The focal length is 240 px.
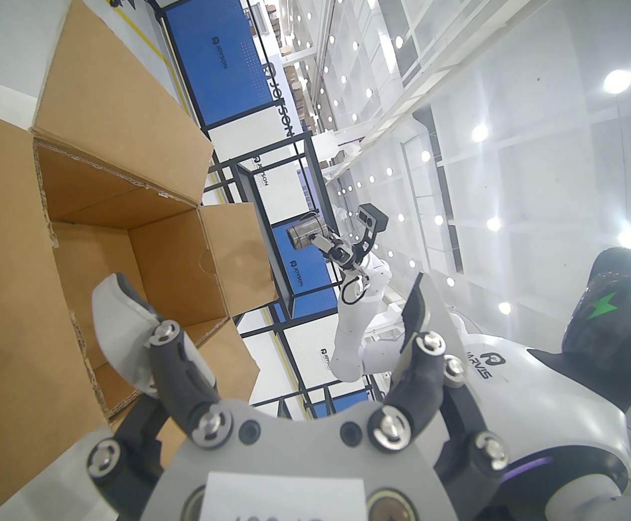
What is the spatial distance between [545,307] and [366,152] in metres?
5.045

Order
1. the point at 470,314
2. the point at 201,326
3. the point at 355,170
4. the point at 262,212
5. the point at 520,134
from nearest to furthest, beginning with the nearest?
the point at 201,326, the point at 262,212, the point at 520,134, the point at 470,314, the point at 355,170

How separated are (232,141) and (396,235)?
4.964 metres

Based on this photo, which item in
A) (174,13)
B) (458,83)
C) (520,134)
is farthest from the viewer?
(458,83)

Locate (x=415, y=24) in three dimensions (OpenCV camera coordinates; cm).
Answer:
(163.6, -383.5, 374.2)

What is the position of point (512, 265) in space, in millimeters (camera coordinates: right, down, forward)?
(3432, 90, 4199)

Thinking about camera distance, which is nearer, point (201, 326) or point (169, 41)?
point (201, 326)

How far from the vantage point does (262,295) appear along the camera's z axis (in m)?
0.511

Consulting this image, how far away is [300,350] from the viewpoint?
3.429 m

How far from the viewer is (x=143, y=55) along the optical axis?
194.8 centimetres

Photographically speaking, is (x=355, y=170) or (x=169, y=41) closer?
(x=169, y=41)

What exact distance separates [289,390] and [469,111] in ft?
17.319

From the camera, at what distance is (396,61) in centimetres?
440.4

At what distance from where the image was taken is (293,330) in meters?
3.377

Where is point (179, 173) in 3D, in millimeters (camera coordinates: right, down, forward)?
(-210, -135, 353)

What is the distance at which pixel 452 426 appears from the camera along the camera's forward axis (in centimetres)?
7.5

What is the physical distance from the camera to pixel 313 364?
3472mm

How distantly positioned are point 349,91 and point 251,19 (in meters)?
3.965

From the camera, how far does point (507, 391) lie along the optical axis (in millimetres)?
336

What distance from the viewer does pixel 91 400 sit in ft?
0.480

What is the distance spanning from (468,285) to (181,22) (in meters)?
6.346

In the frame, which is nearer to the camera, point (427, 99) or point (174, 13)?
point (174, 13)

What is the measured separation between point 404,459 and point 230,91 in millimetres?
3470
